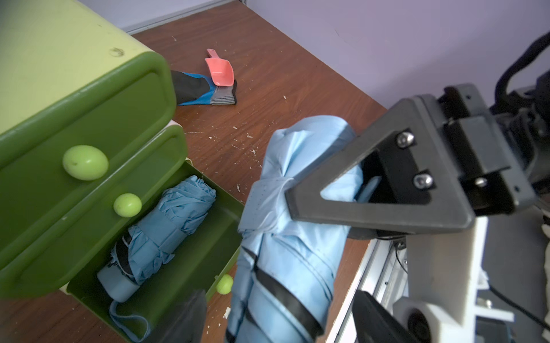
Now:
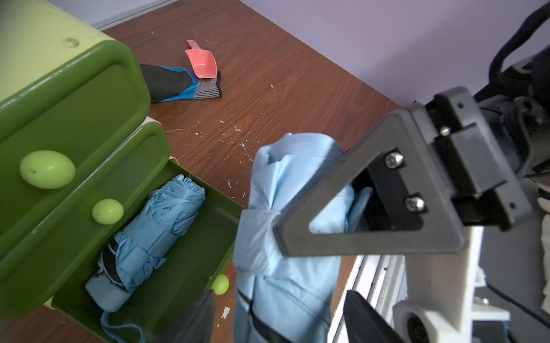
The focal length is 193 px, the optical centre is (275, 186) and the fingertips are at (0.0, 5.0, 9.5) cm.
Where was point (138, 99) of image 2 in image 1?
[166, 104]
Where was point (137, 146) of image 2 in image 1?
[159, 146]
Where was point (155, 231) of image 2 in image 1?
[167, 227]
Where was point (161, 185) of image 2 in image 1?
[174, 184]
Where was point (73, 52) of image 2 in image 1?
[118, 61]
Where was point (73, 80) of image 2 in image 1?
[116, 85]
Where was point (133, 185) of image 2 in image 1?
[151, 183]
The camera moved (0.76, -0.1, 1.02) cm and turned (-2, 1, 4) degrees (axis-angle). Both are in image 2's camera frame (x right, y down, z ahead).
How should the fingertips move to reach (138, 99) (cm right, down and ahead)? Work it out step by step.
Match in image 1: (166, 104)
Lens distortion: small
Corrected for the turn = (166, 104) rotated by (2, -1, -4) degrees = (154, 103)
Shift in x = 154 - 138 = 16 px
Pixels from centre = 154 - 275 = -121 px
Depth = (focal length * move right - pixels from centre * move ahead) / shift = (193 * 0.76 - (-121) * 1.02) / 16 = (146.68 - (-123.42)) / 16 = 270.1 / 16 = 16.9 cm
Right of the camera ≈ -12.0 cm
Down from the camera ≈ -7.1 cm
Offset = (right, down, depth) - fingertips = (-12.0, -7.1, 16.9) - (0.0, 5.0, 9.5) = (-12.0, -12.1, 7.4) cm
Would the fingertips close on that exact spot? no
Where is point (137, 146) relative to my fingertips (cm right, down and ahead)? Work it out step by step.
Match in image 1: (159, 146)
Lens distortion: small
Corrected for the turn = (159, 146) rotated by (2, -1, -4) degrees = (151, 147)
Shift in x = 151 - 137 = 14 px
Pixels from centre = 151 - 275 = -124 px
Depth = (focal length * move right - pixels from centre * move ahead) / shift = (193 * 0.76 - (-124) * 1.02) / 14 = (146.68 - (-126.48)) / 14 = 273.16 / 14 = 19.5 cm
Right of the camera ≈ -14.0 cm
Down from the camera ≈ -3.8 cm
Offset = (right, down, depth) - fingertips = (-14.0, -3.8, 19.5) - (0.0, 5.0, 9.5) = (-14.0, -8.8, 10.0) cm
Would the fingertips close on that exact spot? no
